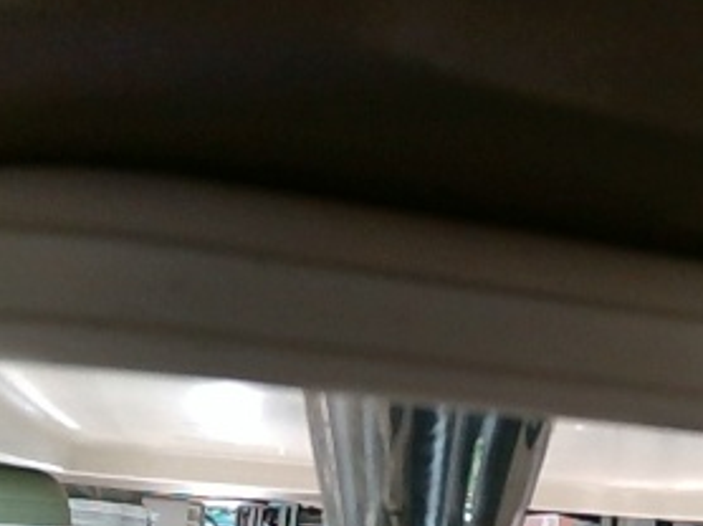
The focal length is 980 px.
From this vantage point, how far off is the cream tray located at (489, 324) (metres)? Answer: 0.058 m.
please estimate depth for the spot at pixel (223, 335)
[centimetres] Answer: 5.7 cm.
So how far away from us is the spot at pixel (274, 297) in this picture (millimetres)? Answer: 57 mm.
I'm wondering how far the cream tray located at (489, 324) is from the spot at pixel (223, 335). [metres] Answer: 0.015 m.
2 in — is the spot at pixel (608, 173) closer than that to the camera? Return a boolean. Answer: False
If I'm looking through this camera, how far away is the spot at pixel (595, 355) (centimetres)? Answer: 5.9 cm.
